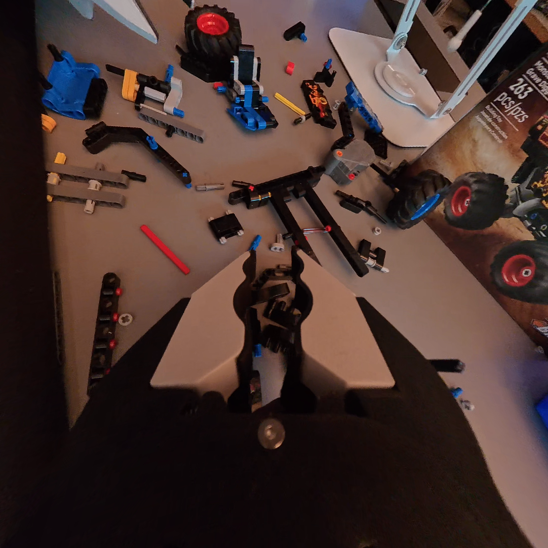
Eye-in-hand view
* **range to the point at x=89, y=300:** 0.144 m
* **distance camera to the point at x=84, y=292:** 0.144 m
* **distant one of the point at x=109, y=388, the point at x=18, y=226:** The point at x=18, y=226
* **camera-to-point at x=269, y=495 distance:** 0.041 m
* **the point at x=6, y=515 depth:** 0.094 m
